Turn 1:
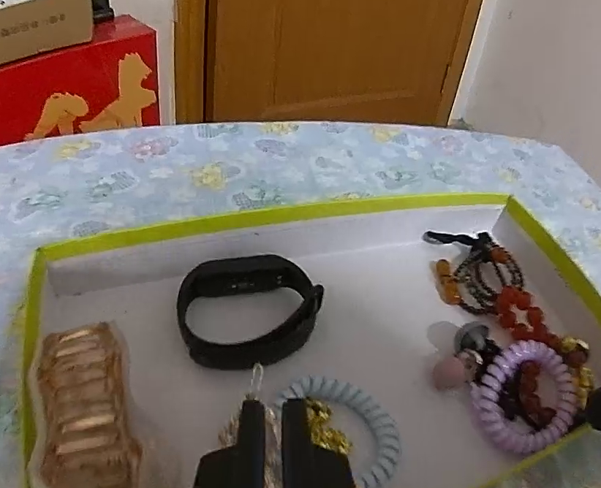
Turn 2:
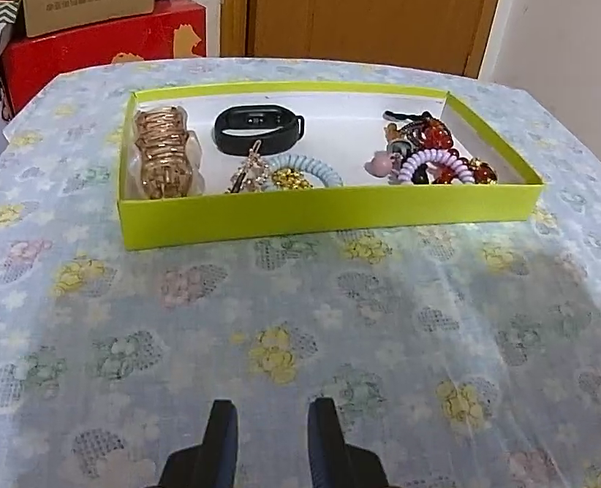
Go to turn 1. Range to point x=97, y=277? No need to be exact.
About 8 inches.

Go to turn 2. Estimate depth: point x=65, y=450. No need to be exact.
About 6 inches.

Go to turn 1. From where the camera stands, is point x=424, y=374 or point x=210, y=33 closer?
Point x=424, y=374.

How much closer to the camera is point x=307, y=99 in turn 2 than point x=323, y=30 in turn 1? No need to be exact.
23 inches.

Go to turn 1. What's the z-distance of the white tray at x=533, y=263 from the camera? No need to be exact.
About 10 inches.

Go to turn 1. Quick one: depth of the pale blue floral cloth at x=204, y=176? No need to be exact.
About 11 inches.

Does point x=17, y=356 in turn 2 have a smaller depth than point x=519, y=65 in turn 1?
Yes.

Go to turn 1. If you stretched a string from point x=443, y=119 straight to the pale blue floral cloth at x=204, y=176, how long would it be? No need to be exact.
About 52 inches.

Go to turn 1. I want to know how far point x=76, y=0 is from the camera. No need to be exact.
About 21 inches.

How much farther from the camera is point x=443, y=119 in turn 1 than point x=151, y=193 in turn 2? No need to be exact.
47 inches.

